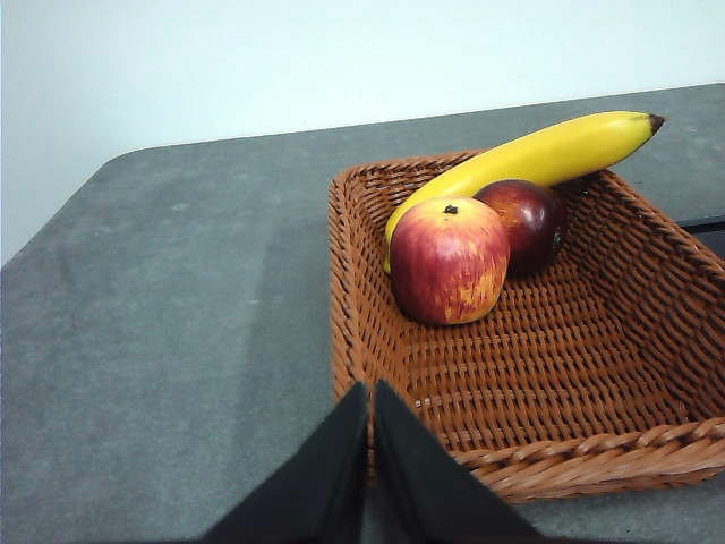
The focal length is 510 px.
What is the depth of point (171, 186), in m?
0.57
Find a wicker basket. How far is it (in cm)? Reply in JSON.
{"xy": [585, 388], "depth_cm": 26.4}
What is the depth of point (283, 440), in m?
0.26
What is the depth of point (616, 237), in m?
0.32
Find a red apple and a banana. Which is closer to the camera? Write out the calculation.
Red apple: pixel (449, 244), depth ≈ 27.4 cm
Banana: pixel (580, 146), depth ≈ 33.6 cm
Comparison: 27.4 < 33.6
Closer to the camera: red apple
